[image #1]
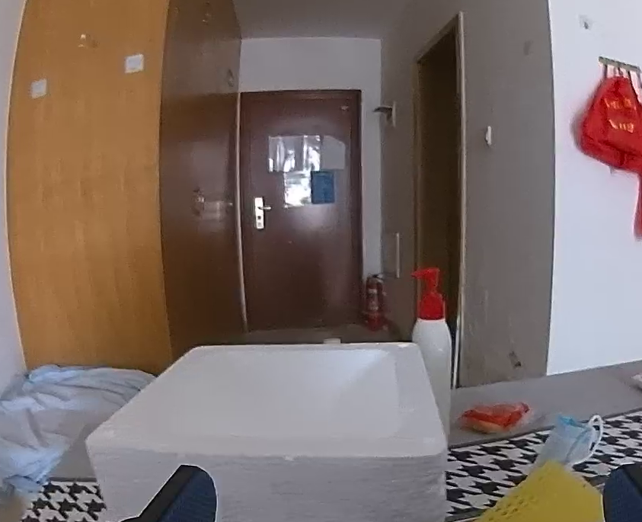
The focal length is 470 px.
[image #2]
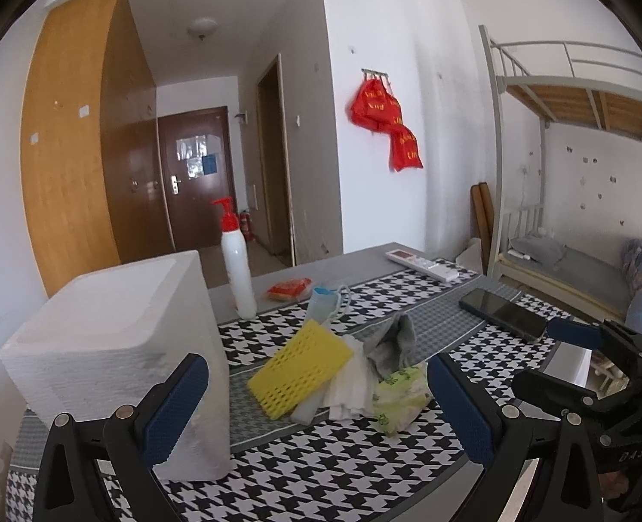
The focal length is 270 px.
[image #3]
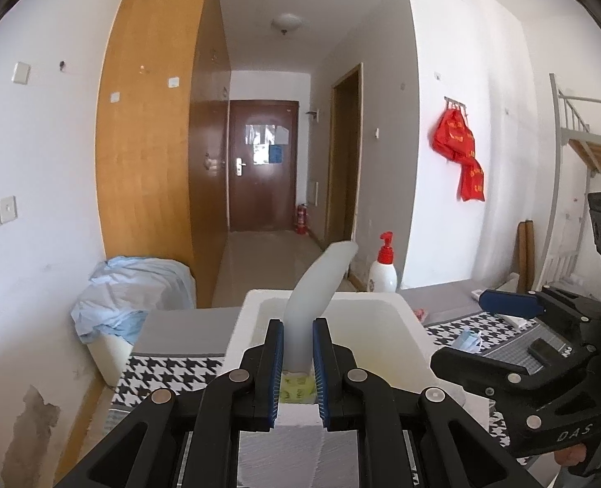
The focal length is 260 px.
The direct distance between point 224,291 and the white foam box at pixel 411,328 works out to 2070 millimeters.
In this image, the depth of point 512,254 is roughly 1788 millimeters.
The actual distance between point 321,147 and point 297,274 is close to 1683 millimeters.
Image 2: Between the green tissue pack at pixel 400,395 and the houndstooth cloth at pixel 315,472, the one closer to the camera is the houndstooth cloth.
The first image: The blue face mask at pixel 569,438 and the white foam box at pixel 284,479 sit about 273 millimeters from each other.
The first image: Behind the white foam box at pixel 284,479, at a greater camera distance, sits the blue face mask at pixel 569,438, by 145 millimeters.
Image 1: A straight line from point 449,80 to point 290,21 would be 1530 millimeters long.
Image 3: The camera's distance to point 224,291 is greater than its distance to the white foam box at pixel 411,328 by 1895 millimeters.
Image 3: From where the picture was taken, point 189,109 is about 1112 millimeters away.
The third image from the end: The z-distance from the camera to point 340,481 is 186 millimeters.
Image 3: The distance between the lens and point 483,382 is 82 millimeters.
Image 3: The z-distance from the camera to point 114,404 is 241 millimeters.
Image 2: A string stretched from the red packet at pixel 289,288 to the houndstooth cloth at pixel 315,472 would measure 331 millimeters.
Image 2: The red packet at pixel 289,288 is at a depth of 473 millimeters.
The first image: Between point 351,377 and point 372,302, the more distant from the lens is point 372,302.
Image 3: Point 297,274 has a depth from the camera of 2524 millimeters.
